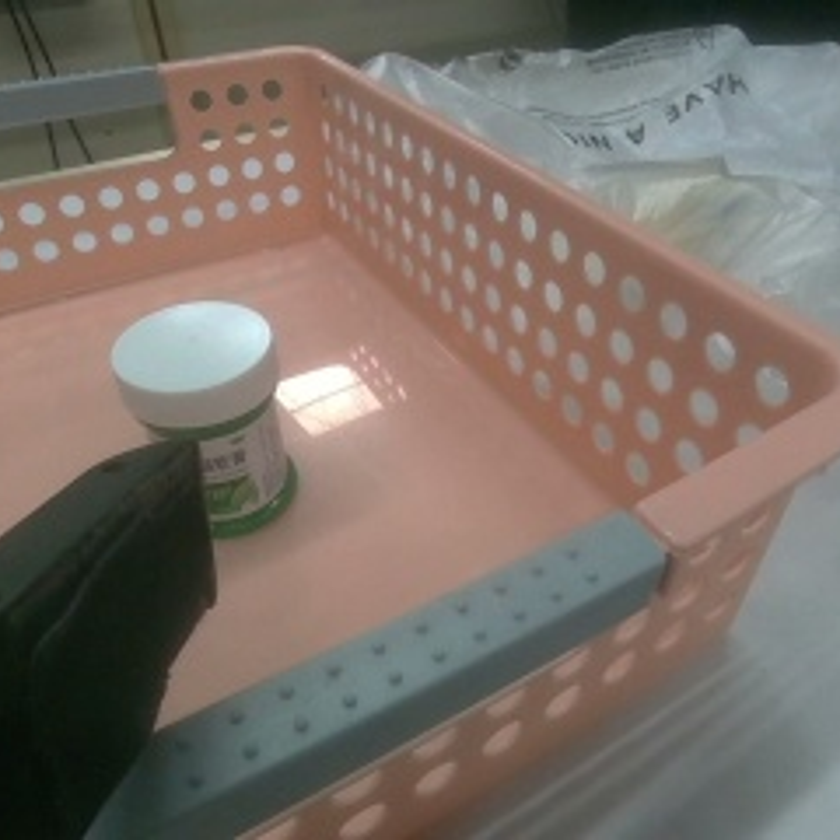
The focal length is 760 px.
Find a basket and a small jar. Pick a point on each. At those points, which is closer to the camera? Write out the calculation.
Basket: pixel (540, 379), depth ≈ 23.9 cm
Small jar: pixel (197, 355), depth ≈ 19.1 cm
Comparison: 19.1 < 23.9
Closer: small jar
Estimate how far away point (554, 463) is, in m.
0.24
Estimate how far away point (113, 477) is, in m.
0.08
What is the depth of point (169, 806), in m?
0.07
